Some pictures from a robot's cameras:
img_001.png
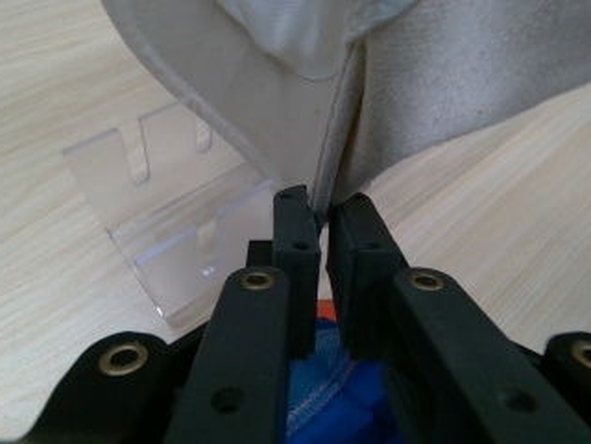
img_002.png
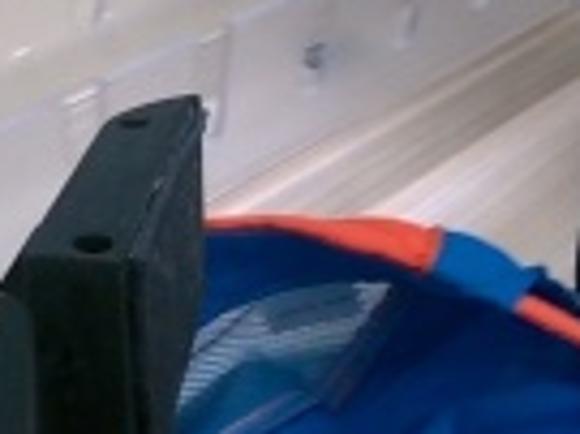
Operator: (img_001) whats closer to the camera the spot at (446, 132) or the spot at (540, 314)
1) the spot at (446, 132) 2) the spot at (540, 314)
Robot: 1
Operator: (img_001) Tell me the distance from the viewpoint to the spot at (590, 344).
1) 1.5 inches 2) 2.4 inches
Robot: 2
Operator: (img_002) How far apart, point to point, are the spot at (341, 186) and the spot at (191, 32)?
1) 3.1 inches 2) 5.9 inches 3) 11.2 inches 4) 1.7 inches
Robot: 1
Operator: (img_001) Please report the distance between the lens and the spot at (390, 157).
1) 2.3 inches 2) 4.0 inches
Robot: 2
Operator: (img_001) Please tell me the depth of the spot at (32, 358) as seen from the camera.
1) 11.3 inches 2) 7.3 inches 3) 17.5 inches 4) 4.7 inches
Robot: 2
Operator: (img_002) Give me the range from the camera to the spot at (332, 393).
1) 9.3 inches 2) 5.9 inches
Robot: 1
